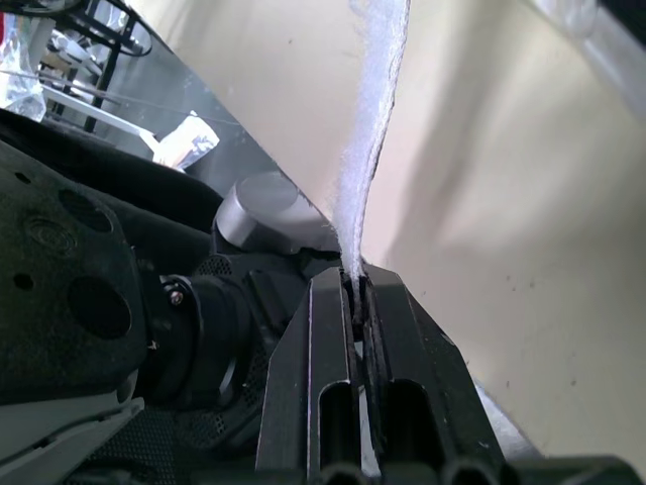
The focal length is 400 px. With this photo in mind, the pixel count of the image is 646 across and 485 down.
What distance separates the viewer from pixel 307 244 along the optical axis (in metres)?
0.355

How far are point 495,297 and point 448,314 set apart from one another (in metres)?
0.016

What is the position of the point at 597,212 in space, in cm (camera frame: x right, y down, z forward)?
(7.9, -0.9, 11.1)

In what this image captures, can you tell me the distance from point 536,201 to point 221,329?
0.161 m

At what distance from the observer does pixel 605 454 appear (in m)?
0.099

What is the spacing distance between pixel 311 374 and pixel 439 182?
0.101m

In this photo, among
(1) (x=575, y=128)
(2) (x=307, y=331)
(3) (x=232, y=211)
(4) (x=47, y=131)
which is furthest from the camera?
(4) (x=47, y=131)

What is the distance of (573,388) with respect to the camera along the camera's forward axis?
106mm

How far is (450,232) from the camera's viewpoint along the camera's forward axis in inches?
5.36

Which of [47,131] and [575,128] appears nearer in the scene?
[575,128]

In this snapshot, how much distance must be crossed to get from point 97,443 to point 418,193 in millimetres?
161

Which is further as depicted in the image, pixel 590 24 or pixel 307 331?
pixel 590 24

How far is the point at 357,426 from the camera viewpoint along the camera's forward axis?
0.062 metres

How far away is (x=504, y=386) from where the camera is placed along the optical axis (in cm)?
11.6

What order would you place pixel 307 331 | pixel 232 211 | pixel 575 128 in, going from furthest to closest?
pixel 232 211
pixel 575 128
pixel 307 331

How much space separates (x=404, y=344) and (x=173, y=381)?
6.24 inches

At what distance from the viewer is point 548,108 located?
12.5 centimetres

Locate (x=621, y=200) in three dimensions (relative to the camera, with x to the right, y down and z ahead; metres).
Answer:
(0.084, -0.012, 0.109)

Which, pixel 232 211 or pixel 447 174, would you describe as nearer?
pixel 447 174

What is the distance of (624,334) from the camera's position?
10.2cm

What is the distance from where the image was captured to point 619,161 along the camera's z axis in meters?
0.111

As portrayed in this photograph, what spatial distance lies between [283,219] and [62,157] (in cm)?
54.6

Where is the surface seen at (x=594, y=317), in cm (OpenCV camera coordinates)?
(7.5, 2.0, 10.7)
